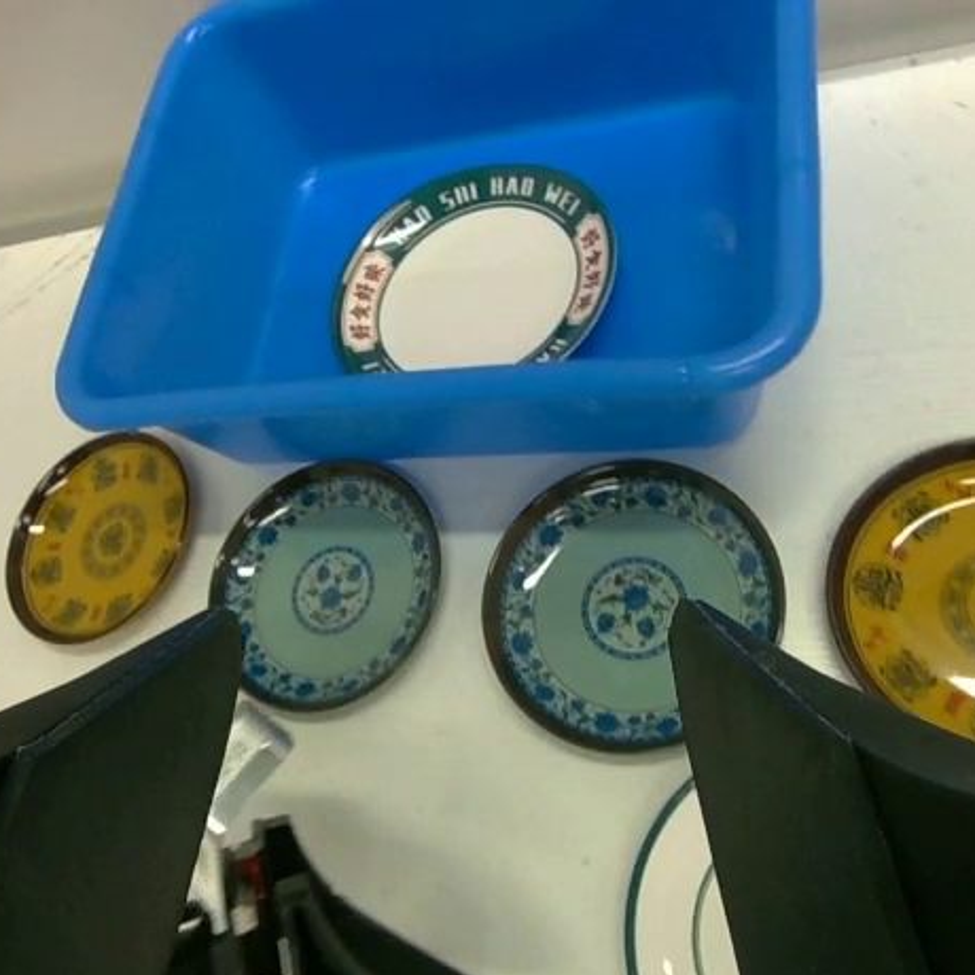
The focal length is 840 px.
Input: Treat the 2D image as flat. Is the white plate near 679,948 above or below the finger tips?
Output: Below
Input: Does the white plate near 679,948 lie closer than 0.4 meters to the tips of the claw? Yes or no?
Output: Yes
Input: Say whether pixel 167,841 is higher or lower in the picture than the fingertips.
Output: Lower
